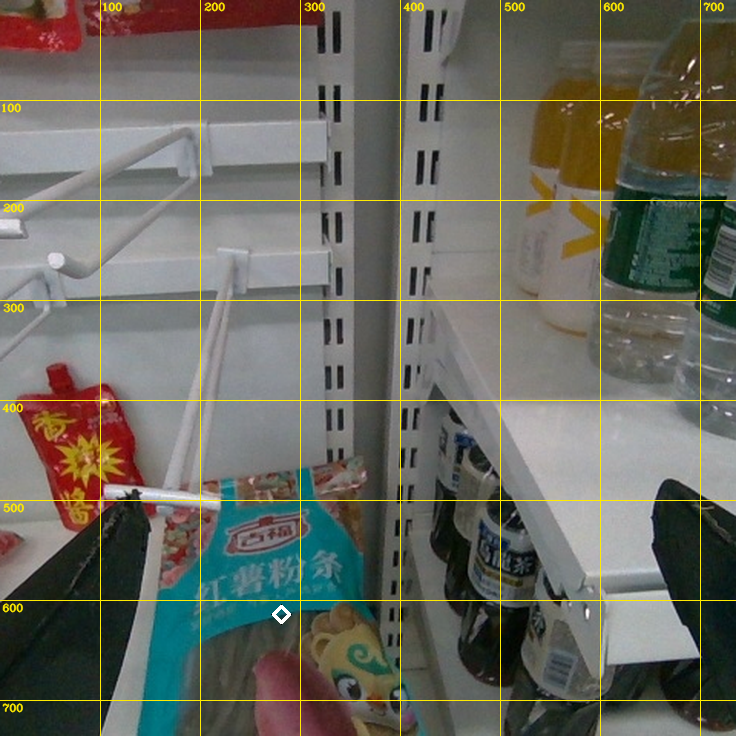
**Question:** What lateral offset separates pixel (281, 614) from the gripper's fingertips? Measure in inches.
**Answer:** 2.2 left

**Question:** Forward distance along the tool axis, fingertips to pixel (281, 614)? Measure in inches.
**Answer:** 9.2

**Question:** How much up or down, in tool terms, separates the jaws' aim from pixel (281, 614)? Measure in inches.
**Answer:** 12.4 down

